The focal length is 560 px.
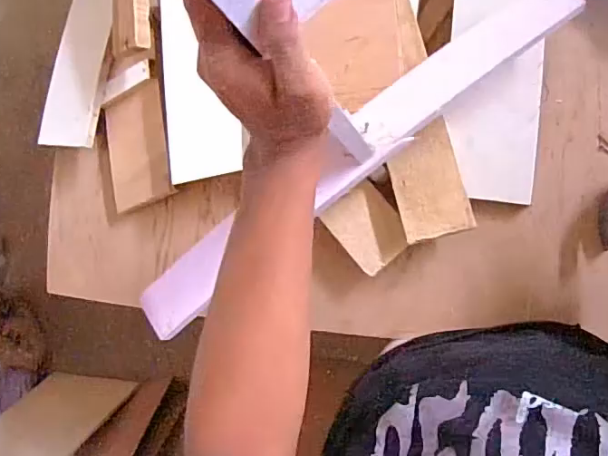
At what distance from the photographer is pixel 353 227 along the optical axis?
0.675 m

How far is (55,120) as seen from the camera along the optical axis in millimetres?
867

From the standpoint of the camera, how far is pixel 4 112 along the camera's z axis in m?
2.067

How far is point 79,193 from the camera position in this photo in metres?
0.882

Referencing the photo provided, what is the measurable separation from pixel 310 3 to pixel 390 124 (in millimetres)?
206

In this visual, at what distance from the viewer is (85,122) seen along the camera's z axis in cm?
81.9

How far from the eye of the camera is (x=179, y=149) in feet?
2.423

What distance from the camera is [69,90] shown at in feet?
2.766

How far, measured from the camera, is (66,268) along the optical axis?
87.1 centimetres

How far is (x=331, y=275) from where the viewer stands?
694mm

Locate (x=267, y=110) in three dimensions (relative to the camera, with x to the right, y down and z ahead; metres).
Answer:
(-0.024, -0.073, 0.342)

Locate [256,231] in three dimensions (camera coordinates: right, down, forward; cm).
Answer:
(-3.2, 0.2, 37.8)

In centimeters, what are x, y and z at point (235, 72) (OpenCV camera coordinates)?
(-4.3, -9.2, 32.4)
